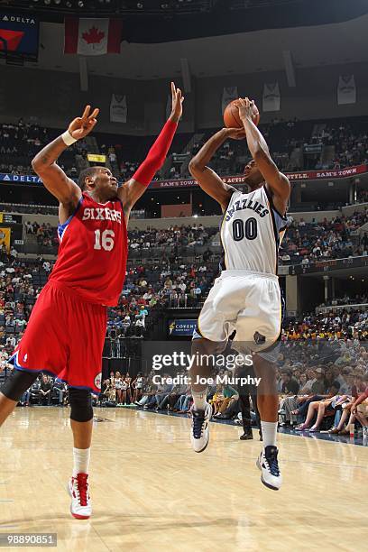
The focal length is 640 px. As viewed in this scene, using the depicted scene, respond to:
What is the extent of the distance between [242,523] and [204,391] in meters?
1.07

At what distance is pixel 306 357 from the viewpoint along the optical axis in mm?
12430

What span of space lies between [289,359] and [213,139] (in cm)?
870

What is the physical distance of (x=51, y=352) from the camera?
12.3 ft

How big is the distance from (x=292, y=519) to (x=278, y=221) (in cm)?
194

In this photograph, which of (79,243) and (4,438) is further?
(4,438)

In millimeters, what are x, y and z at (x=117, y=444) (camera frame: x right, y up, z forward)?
(-944, -2395, 9086)

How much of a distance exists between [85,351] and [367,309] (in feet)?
62.1

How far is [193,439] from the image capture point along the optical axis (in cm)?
457

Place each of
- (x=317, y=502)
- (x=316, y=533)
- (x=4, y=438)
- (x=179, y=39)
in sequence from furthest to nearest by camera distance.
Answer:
(x=179, y=39)
(x=4, y=438)
(x=317, y=502)
(x=316, y=533)

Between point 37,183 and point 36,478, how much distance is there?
30.4 m

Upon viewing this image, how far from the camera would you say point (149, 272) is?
28250 mm

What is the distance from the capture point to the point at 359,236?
87.8ft

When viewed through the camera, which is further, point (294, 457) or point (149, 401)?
point (149, 401)

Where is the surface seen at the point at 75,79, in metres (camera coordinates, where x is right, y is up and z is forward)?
(-6.72, 12.12, 39.44)

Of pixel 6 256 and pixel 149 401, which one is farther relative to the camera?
pixel 6 256

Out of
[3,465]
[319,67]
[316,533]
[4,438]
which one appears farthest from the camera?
[319,67]

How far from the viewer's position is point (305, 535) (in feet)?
11.5

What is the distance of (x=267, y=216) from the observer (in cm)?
440

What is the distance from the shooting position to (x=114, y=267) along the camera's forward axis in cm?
401

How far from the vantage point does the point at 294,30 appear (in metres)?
33.3

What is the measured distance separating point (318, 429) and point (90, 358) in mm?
8188

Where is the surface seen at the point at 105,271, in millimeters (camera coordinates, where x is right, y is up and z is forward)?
(-485, 25, 3971)
